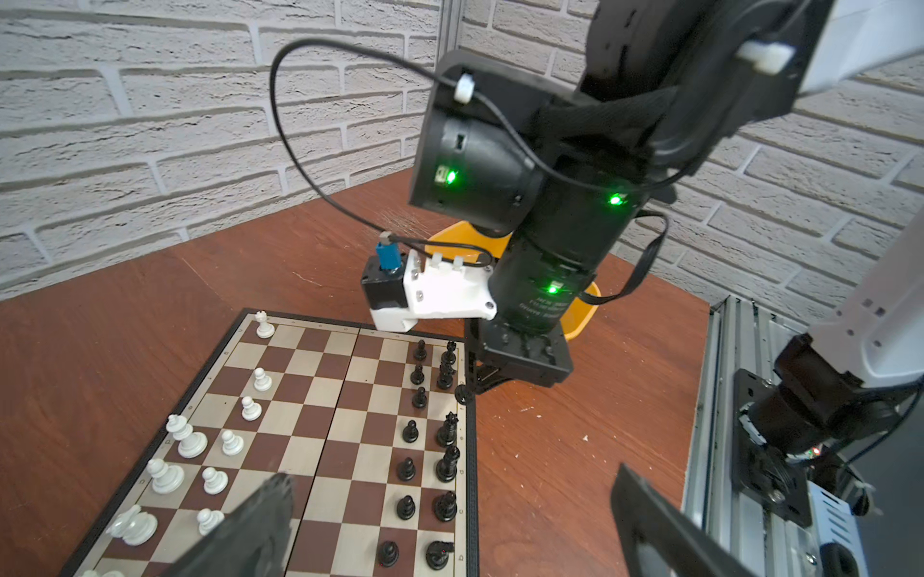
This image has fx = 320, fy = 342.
1. To center the gripper on the board @ column 338, row 409, go left or right?
Left
2. Tell me whether the black pawn @ column 405, row 506 is left or right of the end effector.
Left
3. how far forward must the claw go to be level with the board @ column 338, row 409
0.191m
4. Find the gripper-frame vertical offset from the pointing axis to the black pawn @ column 405, row 506.
Down: 0.181m
5. how far do the fingers have to go forward to get to the black pawn @ column 405, row 506
0.112m
